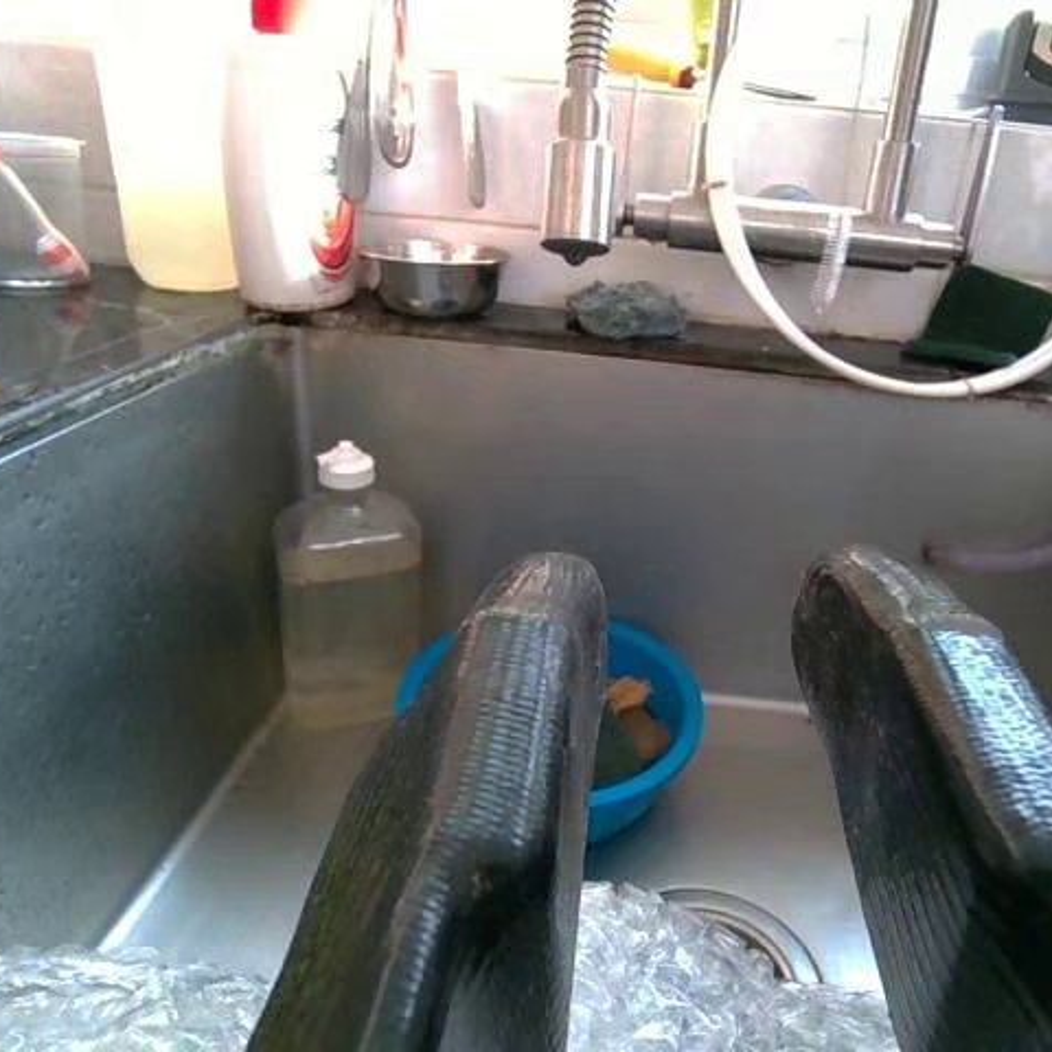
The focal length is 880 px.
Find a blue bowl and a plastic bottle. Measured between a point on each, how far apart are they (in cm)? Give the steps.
Blue bowl: pixel (636, 656), depth ≈ 53.5 cm
Plastic bottle: pixel (349, 542), depth ≈ 48.4 cm
Difference in the image plane ≈ 17.3 cm
Depth difference = 53.5 - 48.4 = 5.1 cm
Distance = sqrt(difference in the image plane^2 + depth difference^2) = sqrt(17.3^2 + 5.1^2) = 18.0 cm
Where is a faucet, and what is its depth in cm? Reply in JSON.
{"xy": [888, 239], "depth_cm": 46.5}
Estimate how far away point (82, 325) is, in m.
0.424
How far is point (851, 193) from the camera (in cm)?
48.6
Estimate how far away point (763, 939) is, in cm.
42.5
